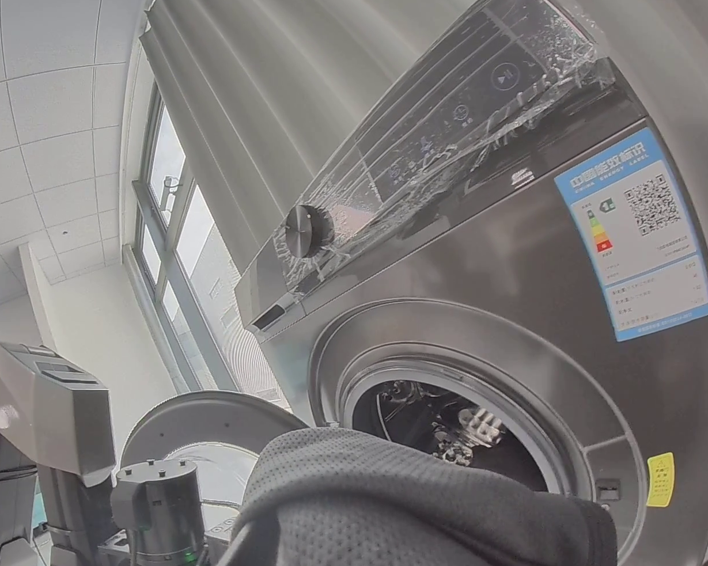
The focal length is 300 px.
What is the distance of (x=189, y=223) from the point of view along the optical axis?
7.220 feet

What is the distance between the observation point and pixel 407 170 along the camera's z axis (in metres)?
0.23

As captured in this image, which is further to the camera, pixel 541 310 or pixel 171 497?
pixel 541 310

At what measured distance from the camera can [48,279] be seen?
8.529 ft

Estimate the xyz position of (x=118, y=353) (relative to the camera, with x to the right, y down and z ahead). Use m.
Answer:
(-2.830, 0.793, 2.856)

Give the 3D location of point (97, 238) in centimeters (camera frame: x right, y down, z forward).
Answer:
(-299.3, -63.5, 277.1)

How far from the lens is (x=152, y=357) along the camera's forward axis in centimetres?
309.8

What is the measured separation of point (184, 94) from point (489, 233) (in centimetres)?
151.1

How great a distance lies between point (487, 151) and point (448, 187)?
0.123 feet

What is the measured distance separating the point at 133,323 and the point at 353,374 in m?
3.91

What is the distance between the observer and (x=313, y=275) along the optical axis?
342 millimetres

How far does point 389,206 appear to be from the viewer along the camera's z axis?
0.24 m

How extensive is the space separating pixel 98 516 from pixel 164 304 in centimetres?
381.4

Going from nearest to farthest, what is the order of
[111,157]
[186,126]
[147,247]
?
[186,126] < [111,157] < [147,247]

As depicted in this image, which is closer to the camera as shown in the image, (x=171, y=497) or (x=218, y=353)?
(x=171, y=497)

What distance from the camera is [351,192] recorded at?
0.27 metres

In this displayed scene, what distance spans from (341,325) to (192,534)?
26.3 cm

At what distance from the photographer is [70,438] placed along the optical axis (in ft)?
0.41

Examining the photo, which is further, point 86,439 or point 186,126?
point 186,126

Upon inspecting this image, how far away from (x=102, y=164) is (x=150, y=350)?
2244 millimetres

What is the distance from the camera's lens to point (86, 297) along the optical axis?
2885 millimetres

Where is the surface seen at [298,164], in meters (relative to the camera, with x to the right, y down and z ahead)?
(-0.160, -0.359, 0.874)

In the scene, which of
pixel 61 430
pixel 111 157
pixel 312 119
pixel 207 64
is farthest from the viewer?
pixel 111 157
